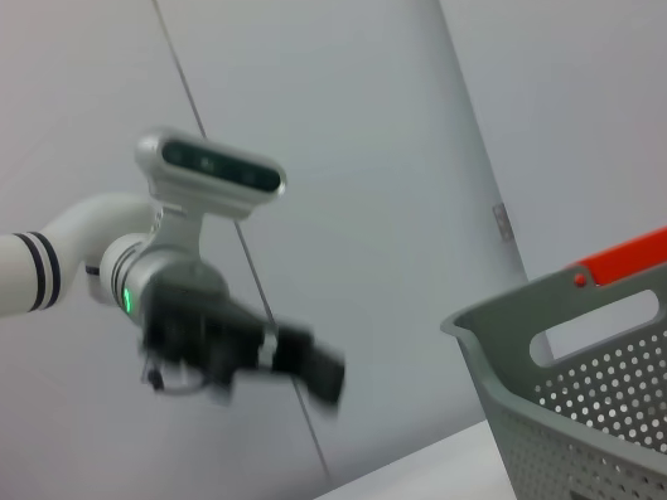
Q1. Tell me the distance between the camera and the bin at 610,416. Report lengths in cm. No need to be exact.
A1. 59cm.

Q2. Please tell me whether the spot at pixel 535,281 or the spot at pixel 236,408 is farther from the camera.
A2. The spot at pixel 236,408.

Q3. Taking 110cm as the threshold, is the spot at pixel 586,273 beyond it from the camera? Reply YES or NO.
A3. NO.

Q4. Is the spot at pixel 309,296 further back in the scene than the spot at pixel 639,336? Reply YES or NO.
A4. YES.

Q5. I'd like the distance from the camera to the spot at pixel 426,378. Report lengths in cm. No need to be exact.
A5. 89cm.

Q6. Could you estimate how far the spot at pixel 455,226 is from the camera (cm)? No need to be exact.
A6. 89cm.

